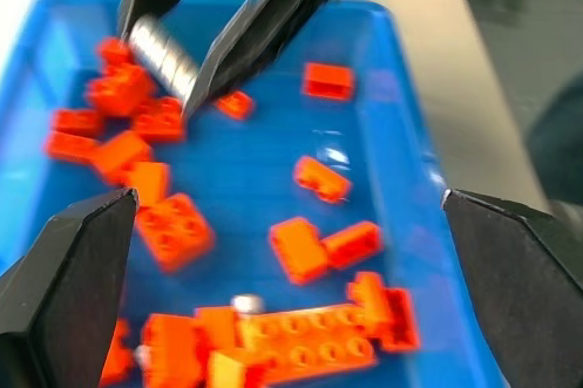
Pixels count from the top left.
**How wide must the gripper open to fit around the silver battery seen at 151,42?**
~1.6 cm

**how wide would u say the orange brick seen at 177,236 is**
~3.0 cm

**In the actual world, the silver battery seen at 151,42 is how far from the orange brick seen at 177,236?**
~9.1 cm

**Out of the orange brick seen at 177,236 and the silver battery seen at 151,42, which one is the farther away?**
the orange brick

